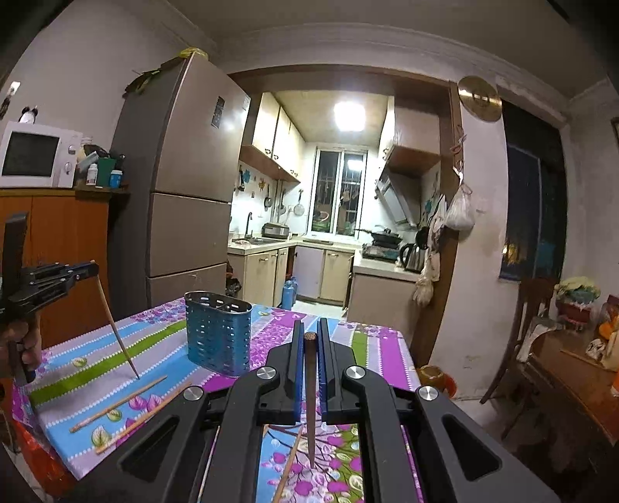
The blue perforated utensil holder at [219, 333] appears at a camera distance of 40 cm.
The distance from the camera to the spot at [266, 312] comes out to 78 cm.
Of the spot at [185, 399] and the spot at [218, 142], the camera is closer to the spot at [185, 399].
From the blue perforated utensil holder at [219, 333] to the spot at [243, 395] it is 37 cm.
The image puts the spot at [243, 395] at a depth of 7 cm.
